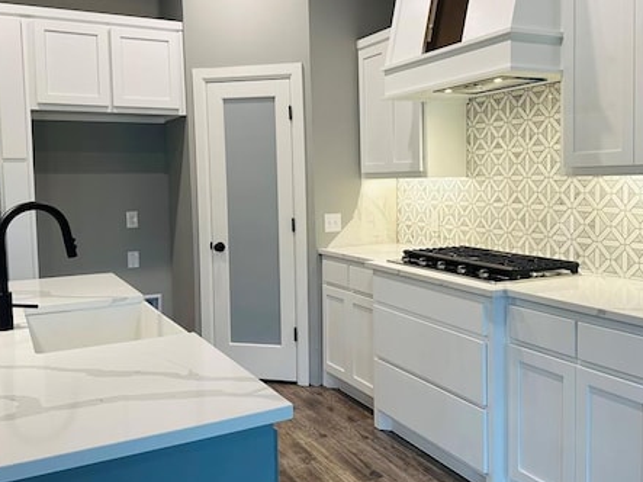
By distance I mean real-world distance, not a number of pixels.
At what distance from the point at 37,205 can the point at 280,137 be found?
234 cm

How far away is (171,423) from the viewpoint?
1262 millimetres

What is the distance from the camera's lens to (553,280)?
9.11 feet

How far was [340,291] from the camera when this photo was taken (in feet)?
13.5

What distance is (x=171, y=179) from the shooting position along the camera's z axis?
5.04 m

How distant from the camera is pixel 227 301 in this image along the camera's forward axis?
15.0 ft

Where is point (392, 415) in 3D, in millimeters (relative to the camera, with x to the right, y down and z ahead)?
(372, 907, 3435)

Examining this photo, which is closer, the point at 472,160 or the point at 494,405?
the point at 494,405

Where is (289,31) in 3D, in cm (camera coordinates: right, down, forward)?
(-21, -137, 429)

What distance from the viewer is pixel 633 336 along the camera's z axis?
6.88 feet

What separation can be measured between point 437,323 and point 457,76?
114cm

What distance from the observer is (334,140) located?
4347mm

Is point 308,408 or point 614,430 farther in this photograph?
point 308,408

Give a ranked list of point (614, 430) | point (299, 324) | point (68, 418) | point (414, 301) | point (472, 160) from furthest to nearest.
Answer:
point (299, 324) → point (472, 160) → point (414, 301) → point (614, 430) → point (68, 418)

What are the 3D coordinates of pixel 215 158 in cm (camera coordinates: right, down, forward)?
(-71, -55, 448)

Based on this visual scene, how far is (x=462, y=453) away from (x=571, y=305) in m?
0.94

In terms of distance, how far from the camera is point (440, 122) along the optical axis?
12.2 ft

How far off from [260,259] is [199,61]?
1.39m

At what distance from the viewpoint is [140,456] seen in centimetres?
126

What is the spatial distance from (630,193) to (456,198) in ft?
4.19

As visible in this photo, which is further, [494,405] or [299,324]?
[299,324]

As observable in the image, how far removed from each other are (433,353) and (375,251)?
3.73 feet

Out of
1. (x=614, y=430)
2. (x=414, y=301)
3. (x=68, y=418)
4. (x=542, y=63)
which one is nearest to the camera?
(x=68, y=418)
